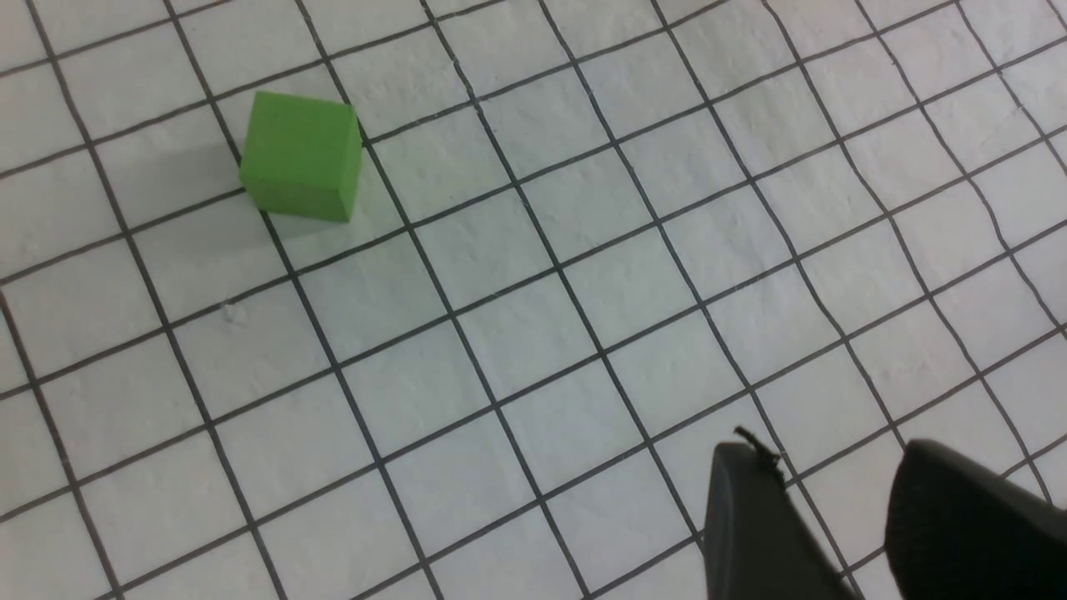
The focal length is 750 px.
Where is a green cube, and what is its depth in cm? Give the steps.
Position in the image: (305, 142)
Edge pixels: (293, 214), (310, 98)
Span in the image = sqrt((310 - 293)^2 + (214 - 98)^2) = 117 px
Real span ≈ 4.4 cm
Distance from the camera = focal length * real span / span in the image = 750 * 4.4 / 117 = 28.2 cm
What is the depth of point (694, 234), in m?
0.328
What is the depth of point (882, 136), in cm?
35.8
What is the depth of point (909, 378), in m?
0.328
